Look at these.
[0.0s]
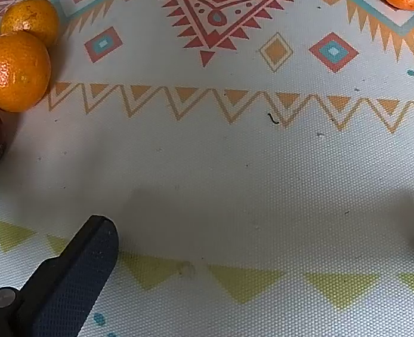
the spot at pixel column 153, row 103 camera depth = 15.0 cm
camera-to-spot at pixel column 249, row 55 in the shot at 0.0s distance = 15.5 cm
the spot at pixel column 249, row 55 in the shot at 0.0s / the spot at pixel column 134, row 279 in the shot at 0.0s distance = 10.4 cm
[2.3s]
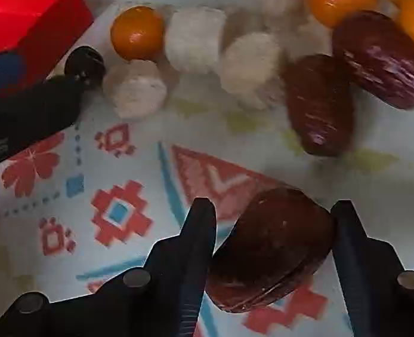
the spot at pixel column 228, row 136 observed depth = 16.4 cm
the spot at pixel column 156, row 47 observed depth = 19.9 cm
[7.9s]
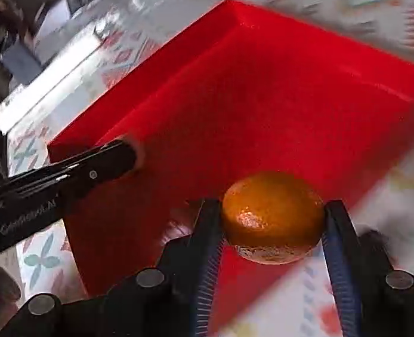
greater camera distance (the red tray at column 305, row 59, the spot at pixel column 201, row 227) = the red tray at column 305, row 59
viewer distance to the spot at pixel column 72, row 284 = 26.0 cm
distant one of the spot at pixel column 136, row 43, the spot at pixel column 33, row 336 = the spot at pixel column 136, row 43
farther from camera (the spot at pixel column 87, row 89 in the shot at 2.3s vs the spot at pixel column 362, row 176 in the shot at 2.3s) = the spot at pixel column 87, row 89 in the shot at 2.3s
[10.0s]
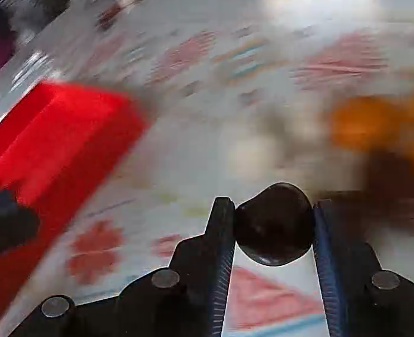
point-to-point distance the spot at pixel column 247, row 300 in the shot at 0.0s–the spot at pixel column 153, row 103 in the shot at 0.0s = 8.6 cm
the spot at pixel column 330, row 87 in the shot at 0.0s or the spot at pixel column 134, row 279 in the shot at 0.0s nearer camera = the spot at pixel column 134, row 279 in the shot at 0.0s
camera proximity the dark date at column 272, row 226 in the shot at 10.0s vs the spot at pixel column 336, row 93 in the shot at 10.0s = the dark date at column 272, row 226 in the shot at 10.0s
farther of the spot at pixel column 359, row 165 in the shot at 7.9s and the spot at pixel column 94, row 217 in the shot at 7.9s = the spot at pixel column 94, row 217 in the shot at 7.9s
